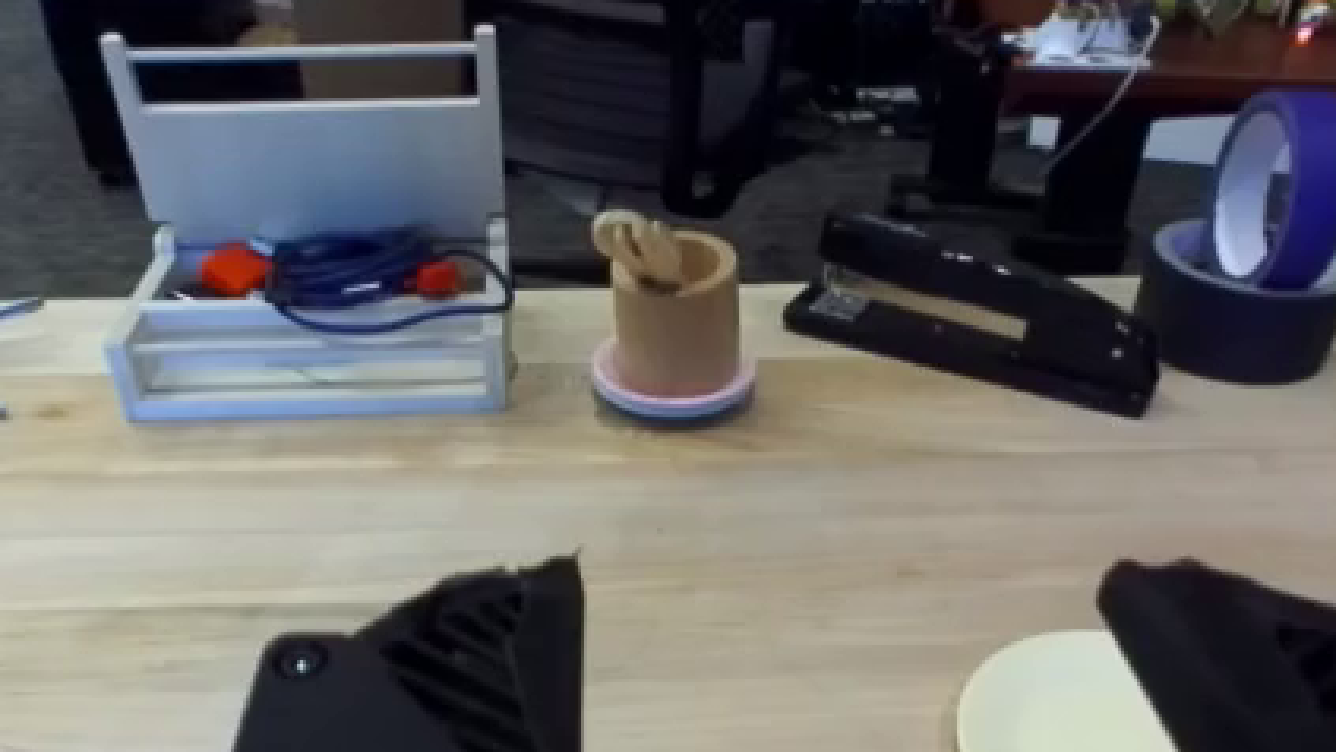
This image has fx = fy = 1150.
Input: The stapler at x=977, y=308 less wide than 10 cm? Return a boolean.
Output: true
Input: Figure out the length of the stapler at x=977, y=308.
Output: 16.8 cm
